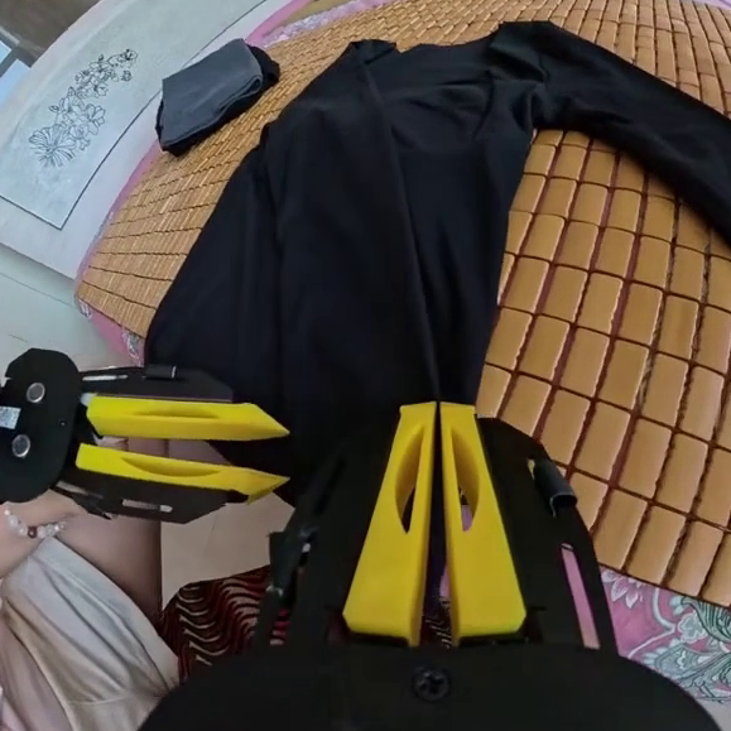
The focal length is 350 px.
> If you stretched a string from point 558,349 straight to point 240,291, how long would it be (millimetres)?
292 millimetres
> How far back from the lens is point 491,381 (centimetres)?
21.3 centimetres
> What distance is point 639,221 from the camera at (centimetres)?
19.4 centimetres
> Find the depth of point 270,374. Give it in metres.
0.290 metres
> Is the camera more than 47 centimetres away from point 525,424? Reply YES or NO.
NO
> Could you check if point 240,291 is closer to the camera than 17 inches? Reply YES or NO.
YES
